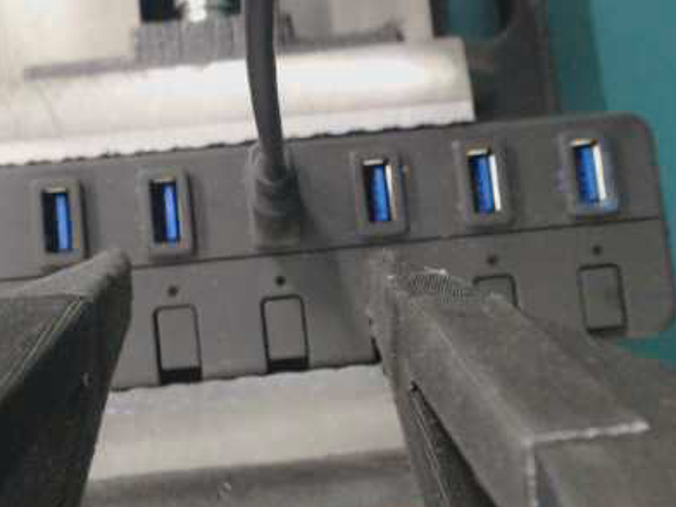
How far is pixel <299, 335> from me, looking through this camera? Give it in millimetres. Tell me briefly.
It's about 220 millimeters away.
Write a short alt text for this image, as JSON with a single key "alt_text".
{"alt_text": "Close-up of a black USB hub with blue ports and one cable plugged in, with dark gripper fingers in the foreground"}
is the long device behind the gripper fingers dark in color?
Yes, it's black or dark grey.
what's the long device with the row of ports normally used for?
Connecting several USB devices to one computer.
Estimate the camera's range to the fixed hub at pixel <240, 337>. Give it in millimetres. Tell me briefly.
218 millimeters or so.
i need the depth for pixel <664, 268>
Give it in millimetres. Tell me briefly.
Looks like 227 millimeters.
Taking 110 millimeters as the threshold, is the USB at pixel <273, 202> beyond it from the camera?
Yep
